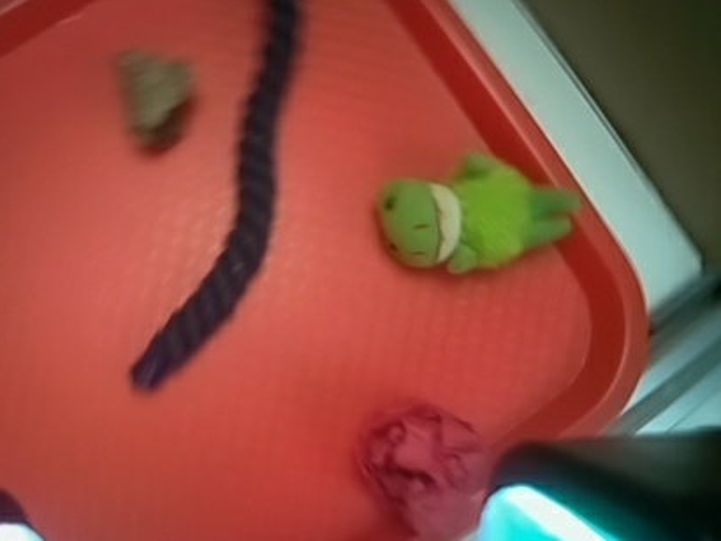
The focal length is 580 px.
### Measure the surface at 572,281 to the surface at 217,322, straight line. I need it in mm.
158 millimeters

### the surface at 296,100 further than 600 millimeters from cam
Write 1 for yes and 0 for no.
0

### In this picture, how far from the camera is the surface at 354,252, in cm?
25.7 centimeters

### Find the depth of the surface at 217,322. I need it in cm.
23.6 centimeters

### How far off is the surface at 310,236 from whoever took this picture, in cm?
25.4 centimeters

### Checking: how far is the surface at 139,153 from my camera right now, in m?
0.247 meters

